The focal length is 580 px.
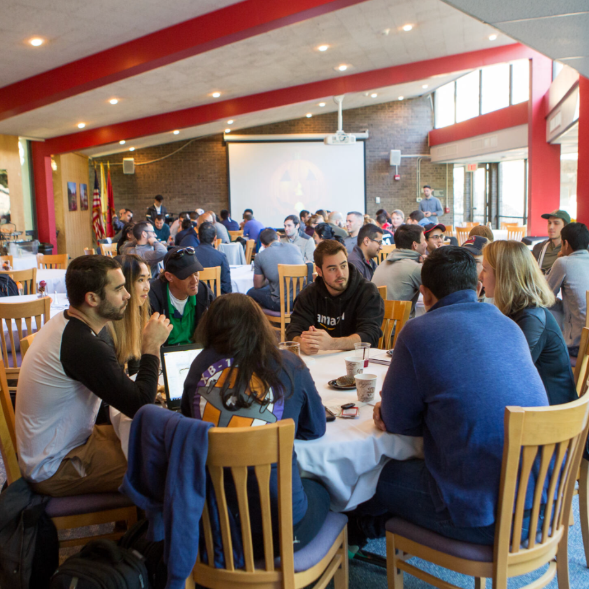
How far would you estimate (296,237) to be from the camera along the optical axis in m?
7.96

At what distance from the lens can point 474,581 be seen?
7.37 ft

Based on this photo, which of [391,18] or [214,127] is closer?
[391,18]

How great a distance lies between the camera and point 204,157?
16.9 metres

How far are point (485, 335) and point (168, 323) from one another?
125 centimetres

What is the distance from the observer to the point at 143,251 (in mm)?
6247

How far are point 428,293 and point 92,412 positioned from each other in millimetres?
1300

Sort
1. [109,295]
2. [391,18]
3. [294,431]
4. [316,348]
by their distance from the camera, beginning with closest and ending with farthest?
[294,431] → [109,295] → [316,348] → [391,18]

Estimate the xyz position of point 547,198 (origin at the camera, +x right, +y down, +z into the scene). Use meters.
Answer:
(4.51, -1.71, 10.41)

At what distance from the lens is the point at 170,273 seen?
3.25 metres

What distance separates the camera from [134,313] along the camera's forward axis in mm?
2622

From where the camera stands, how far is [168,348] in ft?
6.97

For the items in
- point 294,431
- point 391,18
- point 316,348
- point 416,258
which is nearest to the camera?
point 294,431

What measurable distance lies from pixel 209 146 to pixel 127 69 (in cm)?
981

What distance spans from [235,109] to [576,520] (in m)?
10.6

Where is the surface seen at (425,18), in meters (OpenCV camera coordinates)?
(1.79, -3.78, 8.04)

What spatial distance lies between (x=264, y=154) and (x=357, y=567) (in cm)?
1519

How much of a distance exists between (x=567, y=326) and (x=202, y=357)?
3.13m

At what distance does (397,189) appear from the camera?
17032mm

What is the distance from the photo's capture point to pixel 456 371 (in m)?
1.66

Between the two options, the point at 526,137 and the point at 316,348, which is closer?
the point at 316,348

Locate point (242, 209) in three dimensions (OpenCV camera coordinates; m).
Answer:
(-1.48, -2.43, 16.77)

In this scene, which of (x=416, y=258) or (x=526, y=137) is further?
(x=526, y=137)
